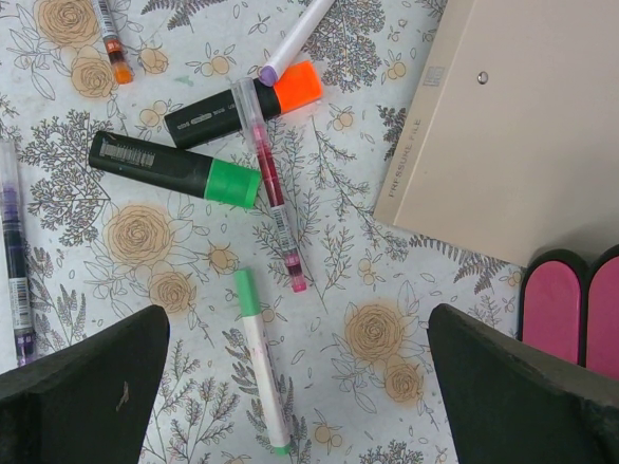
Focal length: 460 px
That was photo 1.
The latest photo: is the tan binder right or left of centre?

Right

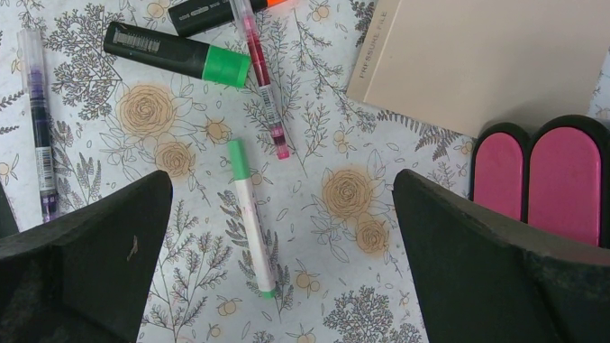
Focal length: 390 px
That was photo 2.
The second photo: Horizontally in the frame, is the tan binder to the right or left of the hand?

Right

